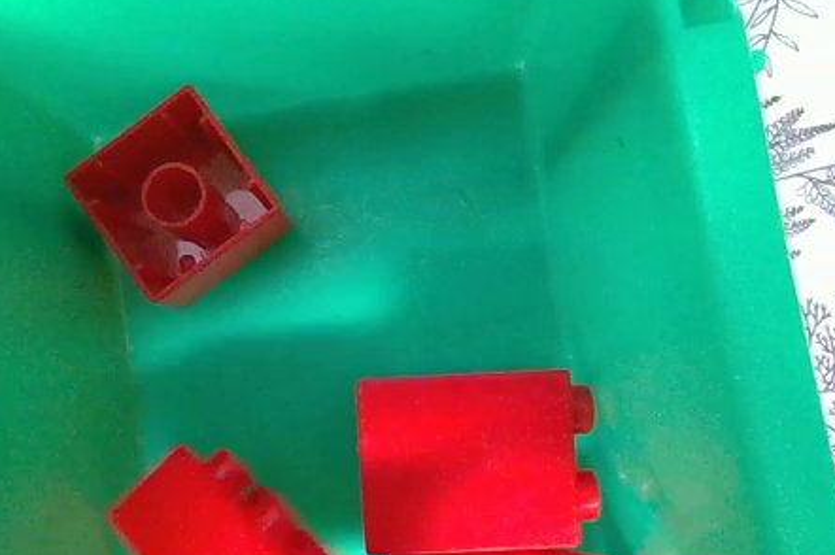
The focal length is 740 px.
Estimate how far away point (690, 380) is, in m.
0.10
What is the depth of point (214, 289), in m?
0.17
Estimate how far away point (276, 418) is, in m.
0.16
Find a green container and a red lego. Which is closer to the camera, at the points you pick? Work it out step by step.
Green container: pixel (484, 85), depth ~ 16.1 cm
Red lego: pixel (467, 457), depth ~ 13.0 cm
Comparison: 13.0 < 16.1
Closer: red lego
